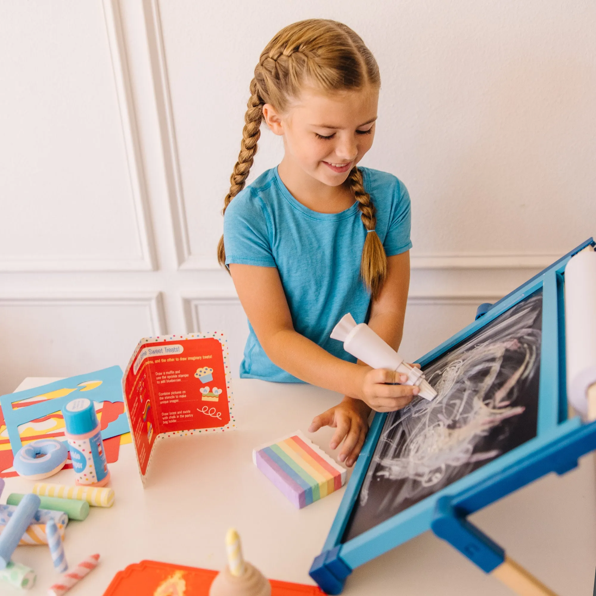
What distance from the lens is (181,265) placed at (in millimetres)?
1538

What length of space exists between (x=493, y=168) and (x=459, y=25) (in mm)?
321

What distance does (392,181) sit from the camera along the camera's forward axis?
42.0 inches

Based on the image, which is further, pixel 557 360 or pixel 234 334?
pixel 234 334

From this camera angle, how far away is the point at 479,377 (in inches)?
28.0

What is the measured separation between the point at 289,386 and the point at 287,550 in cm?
38

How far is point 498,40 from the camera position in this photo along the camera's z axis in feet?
3.92

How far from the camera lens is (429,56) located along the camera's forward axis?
1.23m

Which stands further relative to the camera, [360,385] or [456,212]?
[456,212]

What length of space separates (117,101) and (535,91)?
97cm

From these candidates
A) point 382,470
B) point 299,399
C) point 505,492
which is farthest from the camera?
point 299,399

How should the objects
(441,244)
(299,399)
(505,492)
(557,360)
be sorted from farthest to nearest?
(441,244) > (299,399) > (557,360) > (505,492)

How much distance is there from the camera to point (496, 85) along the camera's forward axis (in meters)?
1.23

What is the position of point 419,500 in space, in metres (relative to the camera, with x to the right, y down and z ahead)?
(0.12, 0.21, 0.58)

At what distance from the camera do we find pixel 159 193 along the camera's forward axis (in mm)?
1469

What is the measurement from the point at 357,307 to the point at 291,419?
10.6 inches

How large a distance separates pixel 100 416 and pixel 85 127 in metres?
0.80

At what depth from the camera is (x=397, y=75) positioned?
49.3 inches

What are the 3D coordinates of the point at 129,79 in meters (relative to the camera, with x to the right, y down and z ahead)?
(-0.40, -0.52, 1.35)

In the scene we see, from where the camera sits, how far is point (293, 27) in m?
0.90

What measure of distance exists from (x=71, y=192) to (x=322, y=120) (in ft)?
3.01

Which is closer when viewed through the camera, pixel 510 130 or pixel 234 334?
pixel 510 130

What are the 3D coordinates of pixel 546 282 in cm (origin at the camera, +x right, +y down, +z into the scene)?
(34, -2, 76)
